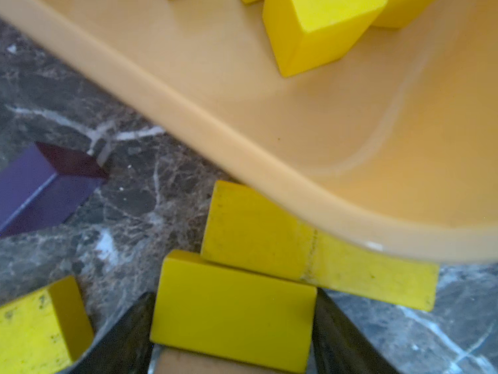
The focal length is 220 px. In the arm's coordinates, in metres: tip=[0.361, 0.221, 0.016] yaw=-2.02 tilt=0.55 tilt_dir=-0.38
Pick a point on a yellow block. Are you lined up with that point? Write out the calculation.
Yellow block: pixel (231, 310)
Going straight down, the gripper lands at: (233, 300)
Gap right in the picture: about 0.000 m
Gap up in the picture: about 0.002 m
Picture right, in the arm's axes = (cos(yaw), sin(yaw)) = (cos(-2.02), sin(-2.02)) = (-0.434, -0.901)
Picture up, in the arm's axes = (-sin(yaw), cos(yaw)) = (0.901, -0.434)
Move = gap right * picture right + gap up * picture up = 0.000 * (-0.434, -0.901) + 0.002 * (0.901, -0.434) = (0.002, -0.001) m
Target = tip + move = (0.361, 0.221) + (0.002, -0.001) = (0.363, 0.220) m
Length of the move = sqrt(0.002^2 + (-0.001)^2) = 0.002 m
Lined up (within 0.02 m)? 0.002 < 0.02, so yes
